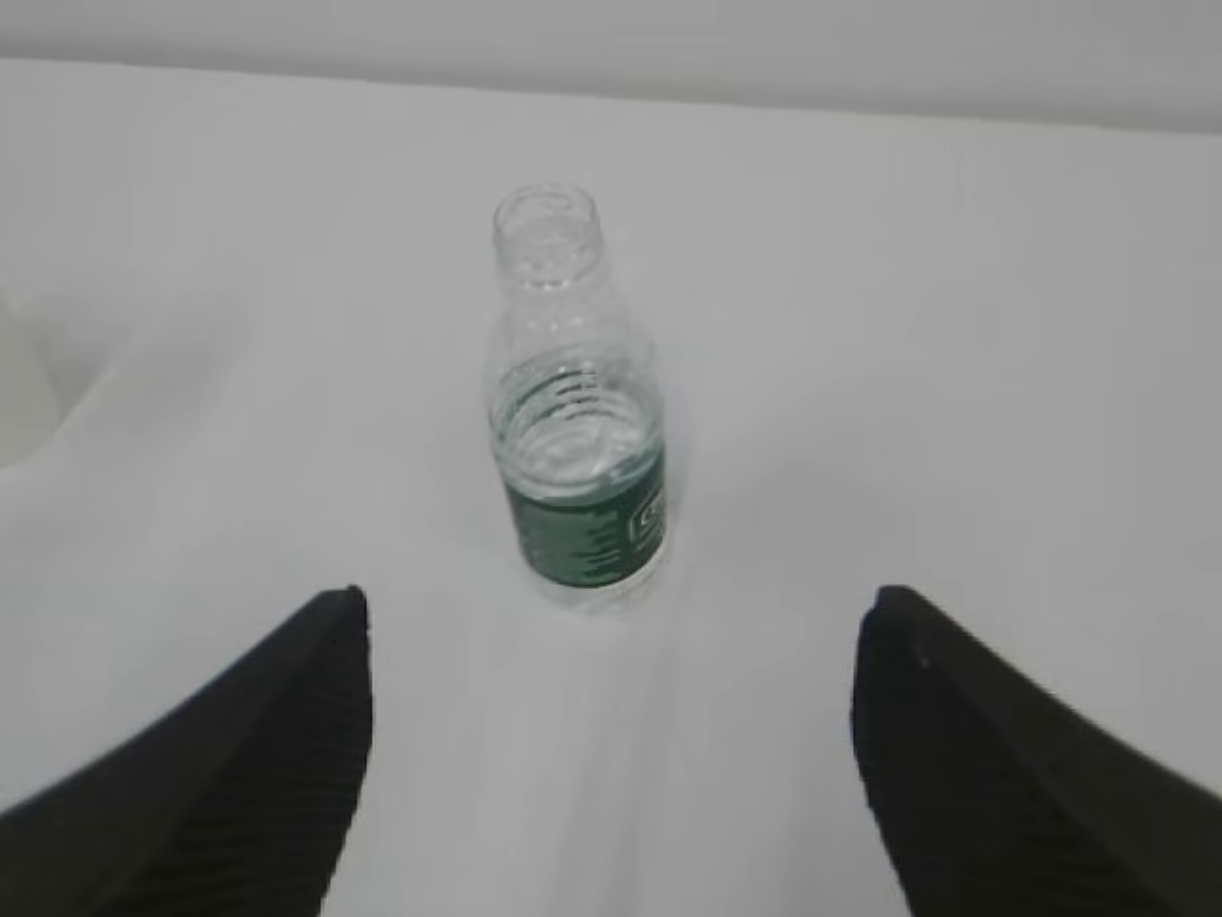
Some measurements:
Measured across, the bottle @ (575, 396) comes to 0.056 metres.
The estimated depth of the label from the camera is 0.328 metres.
